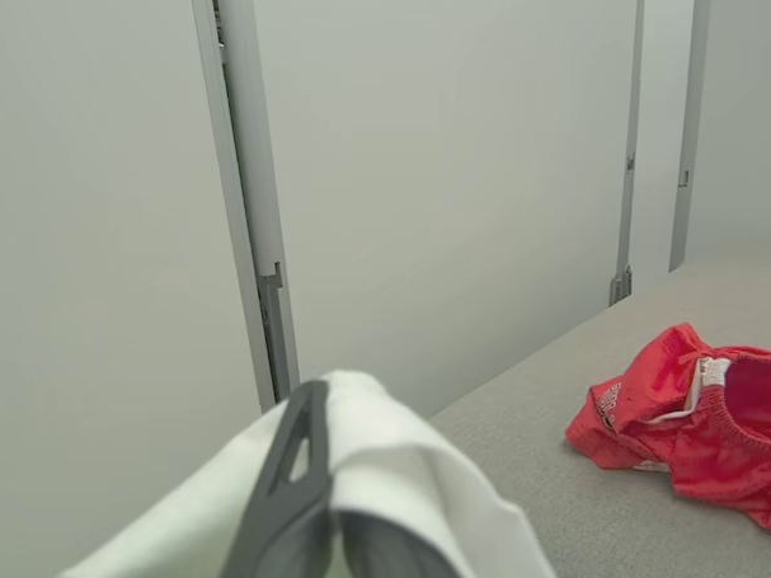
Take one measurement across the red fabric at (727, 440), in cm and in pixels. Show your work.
Actual size ~ 12.8 cm
Opposite edges: (705, 501), (762, 349)
Size in the image = sqrt((762 - 705)**2 + (501 - 349)**2) = 162 px
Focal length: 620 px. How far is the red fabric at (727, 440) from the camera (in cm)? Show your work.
Depth = focal length * actual size / size in the image = 620 * 12.8 / 162 = 49.0 cm
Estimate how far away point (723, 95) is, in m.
1.200
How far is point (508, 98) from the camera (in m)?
1.017
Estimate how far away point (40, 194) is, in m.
0.566
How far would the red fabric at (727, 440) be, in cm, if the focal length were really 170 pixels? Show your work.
Depth = focal length * actual size / size in the image = 170 * 12.8 / 162 = 13.4 cm
